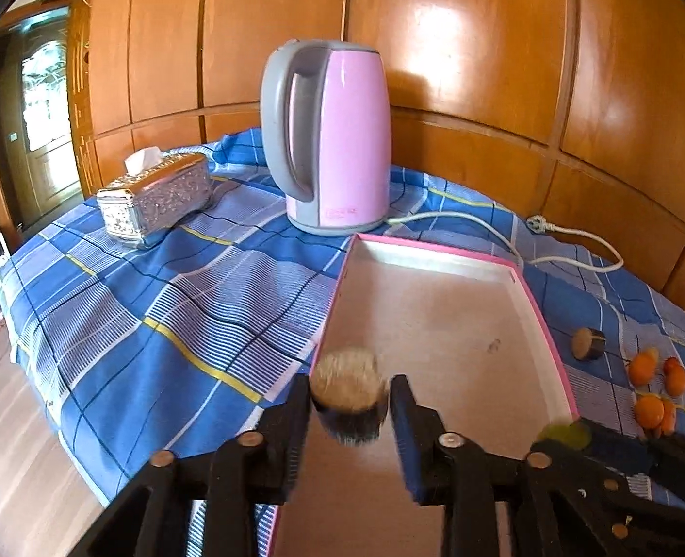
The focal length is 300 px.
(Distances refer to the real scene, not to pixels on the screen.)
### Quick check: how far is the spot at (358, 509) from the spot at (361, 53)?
40.0 cm

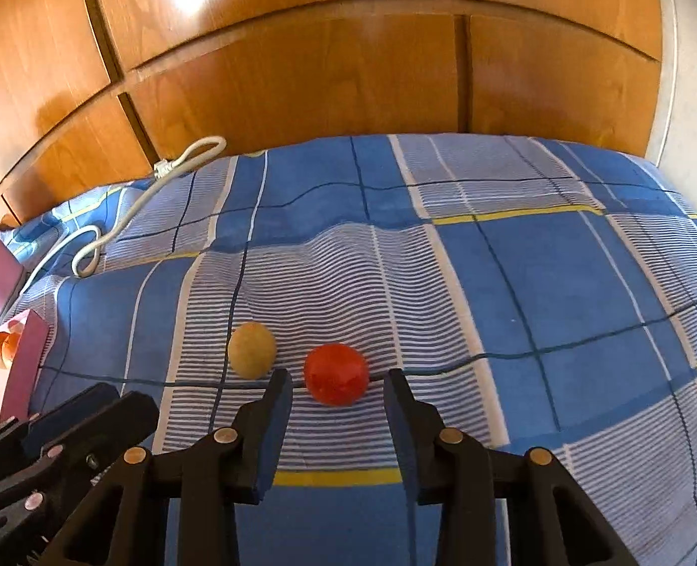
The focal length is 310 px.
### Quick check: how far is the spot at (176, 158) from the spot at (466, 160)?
33.4 cm

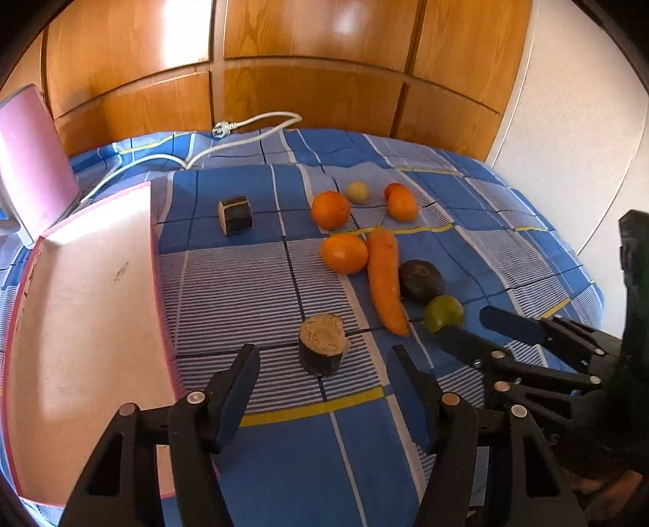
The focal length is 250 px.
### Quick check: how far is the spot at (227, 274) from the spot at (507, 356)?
20.2 cm

